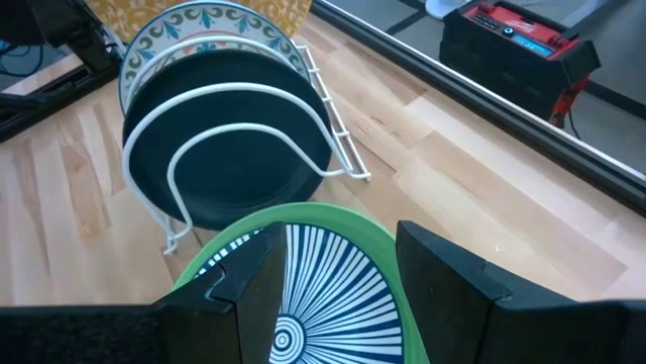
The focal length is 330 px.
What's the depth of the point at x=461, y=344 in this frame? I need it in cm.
6.9cm

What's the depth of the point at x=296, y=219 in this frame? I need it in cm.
33.4cm

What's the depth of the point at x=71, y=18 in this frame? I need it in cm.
51.8cm

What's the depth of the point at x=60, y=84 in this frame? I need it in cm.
60.3cm

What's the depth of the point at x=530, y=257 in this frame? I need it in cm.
29.9cm

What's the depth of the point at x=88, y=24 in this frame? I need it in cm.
54.5cm

